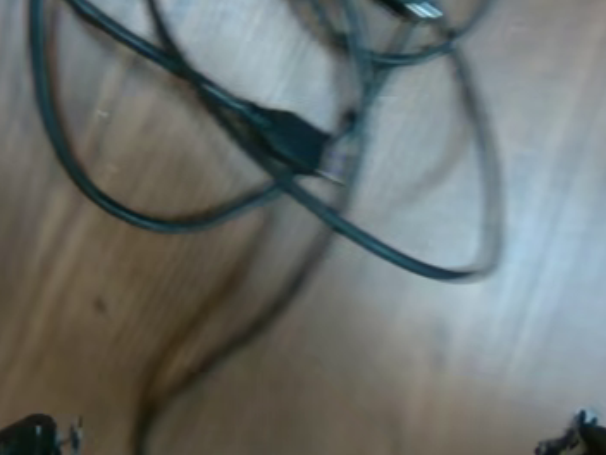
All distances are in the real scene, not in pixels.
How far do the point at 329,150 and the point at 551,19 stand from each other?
0.101 m

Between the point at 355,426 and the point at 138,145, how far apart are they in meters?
0.150

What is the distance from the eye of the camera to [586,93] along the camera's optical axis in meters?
0.227

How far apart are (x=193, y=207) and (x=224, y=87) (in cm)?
4.5

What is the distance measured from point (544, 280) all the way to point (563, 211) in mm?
32

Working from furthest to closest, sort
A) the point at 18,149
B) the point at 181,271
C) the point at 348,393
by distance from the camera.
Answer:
the point at 348,393, the point at 181,271, the point at 18,149

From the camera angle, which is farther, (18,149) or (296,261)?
(296,261)

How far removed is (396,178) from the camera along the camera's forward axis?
0.221 m

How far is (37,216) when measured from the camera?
20.1 centimetres

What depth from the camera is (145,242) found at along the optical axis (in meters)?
0.210

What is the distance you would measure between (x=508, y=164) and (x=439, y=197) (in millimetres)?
32

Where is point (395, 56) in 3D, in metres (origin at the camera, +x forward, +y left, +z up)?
(0.209, -0.034, 0.064)

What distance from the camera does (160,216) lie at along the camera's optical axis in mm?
208

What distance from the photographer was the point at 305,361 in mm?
234

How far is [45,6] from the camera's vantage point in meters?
0.185

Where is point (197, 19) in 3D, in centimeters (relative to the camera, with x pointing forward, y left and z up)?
(19.4, 3.6, 7.1)

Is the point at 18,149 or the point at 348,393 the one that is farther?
the point at 348,393

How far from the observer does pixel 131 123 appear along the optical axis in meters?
0.199

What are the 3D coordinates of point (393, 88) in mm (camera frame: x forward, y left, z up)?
(212, -34, 52)

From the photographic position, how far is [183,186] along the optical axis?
0.207 meters

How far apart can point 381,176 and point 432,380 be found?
9.6 centimetres

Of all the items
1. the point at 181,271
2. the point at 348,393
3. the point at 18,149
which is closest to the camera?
the point at 18,149
